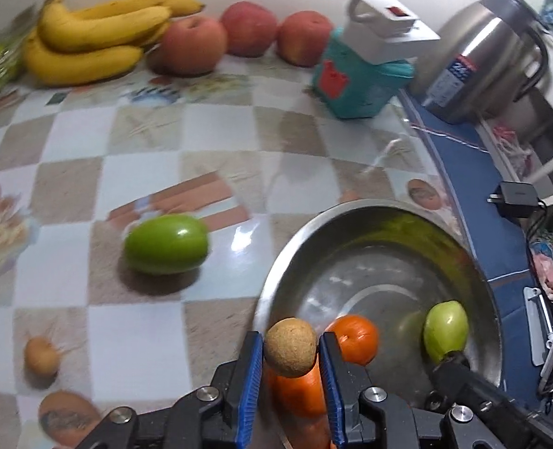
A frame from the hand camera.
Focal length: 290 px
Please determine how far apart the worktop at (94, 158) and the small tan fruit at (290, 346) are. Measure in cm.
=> 21.0cm.
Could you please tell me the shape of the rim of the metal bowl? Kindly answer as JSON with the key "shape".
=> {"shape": "round"}
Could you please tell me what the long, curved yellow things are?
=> They are bananas.
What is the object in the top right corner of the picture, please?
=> It is a silver metal jug or flask with a dark handle.
